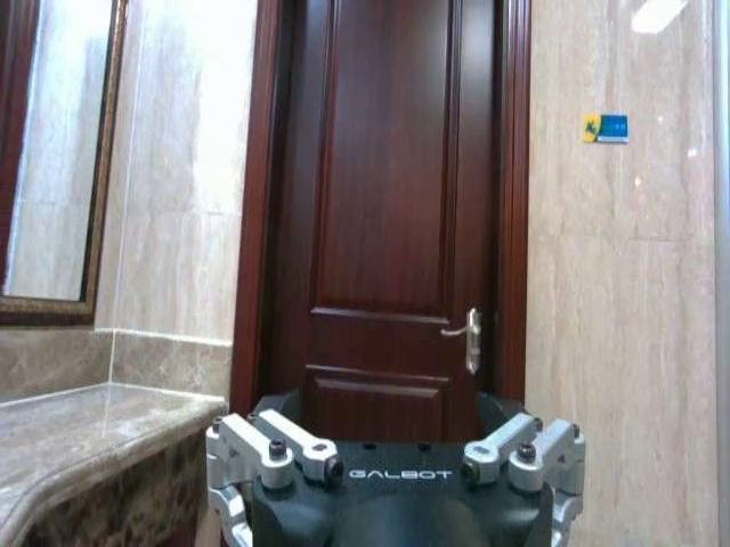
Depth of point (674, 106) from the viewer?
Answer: around 106.7 cm
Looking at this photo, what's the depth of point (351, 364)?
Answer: around 115.1 cm
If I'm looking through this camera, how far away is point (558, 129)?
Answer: around 108.4 cm
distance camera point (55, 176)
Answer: around 115.7 cm
